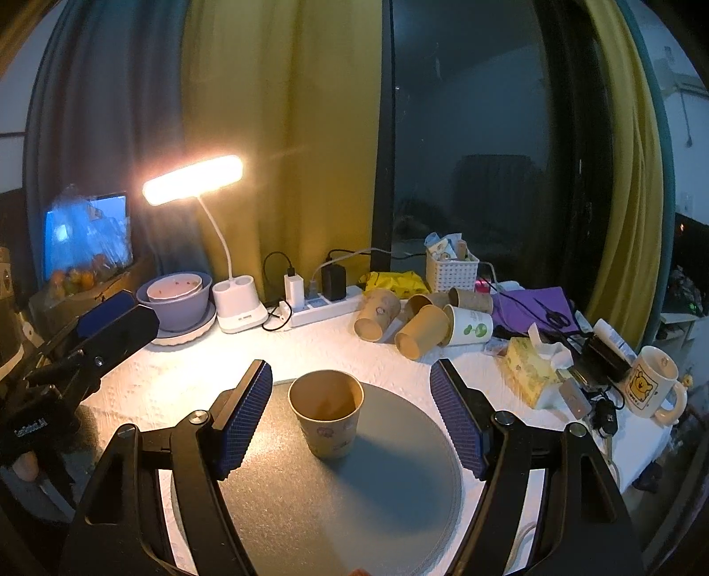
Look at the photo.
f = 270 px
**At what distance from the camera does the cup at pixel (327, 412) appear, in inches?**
Approx. 11.4 inches

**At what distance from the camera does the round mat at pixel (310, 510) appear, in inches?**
Approx. 7.8 inches

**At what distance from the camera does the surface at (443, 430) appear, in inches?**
Approx. 11.4 inches

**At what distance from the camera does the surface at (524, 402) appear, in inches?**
Approx. 12.2 inches

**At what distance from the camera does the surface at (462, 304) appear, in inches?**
Approx. 19.0 inches

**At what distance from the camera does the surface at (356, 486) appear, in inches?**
Approx. 8.9 inches

